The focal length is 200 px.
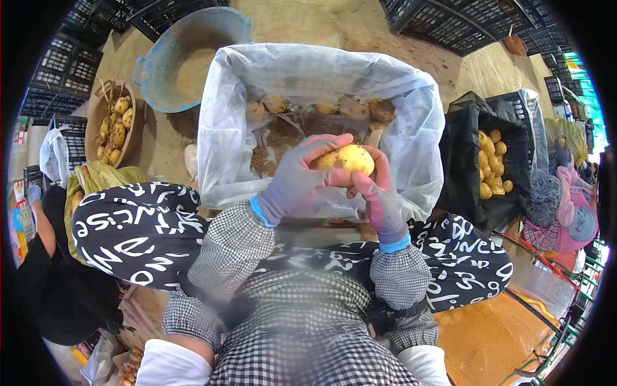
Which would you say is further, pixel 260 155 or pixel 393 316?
pixel 260 155

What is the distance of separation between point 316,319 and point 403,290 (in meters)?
0.154

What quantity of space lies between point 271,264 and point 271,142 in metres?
0.386

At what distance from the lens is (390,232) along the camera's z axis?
30.0 centimetres

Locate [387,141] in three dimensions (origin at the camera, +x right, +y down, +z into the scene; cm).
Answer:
(20.5, -15.4, 50.4)

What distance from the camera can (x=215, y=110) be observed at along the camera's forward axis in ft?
1.068

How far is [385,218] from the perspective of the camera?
289 millimetres

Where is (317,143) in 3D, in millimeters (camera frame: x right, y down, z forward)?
(7, -74, 271)

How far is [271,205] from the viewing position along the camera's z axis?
0.860 feet

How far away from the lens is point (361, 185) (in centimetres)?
27.2

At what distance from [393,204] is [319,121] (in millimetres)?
401

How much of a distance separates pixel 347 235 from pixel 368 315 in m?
0.212

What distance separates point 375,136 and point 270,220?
8.71 inches

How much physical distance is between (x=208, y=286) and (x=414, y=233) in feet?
1.584

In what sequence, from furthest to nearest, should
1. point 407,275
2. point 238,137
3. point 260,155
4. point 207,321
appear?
point 260,155, point 238,137, point 407,275, point 207,321

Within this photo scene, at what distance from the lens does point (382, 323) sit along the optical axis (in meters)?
0.308

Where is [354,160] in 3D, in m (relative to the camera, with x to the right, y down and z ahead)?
(0.059, -0.051, 0.271)

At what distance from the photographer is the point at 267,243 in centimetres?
28.5

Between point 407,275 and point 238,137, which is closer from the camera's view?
point 407,275

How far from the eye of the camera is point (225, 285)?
0.249 m

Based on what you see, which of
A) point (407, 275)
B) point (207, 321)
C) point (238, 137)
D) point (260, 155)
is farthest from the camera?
point (260, 155)

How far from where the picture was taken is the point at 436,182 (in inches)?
14.94
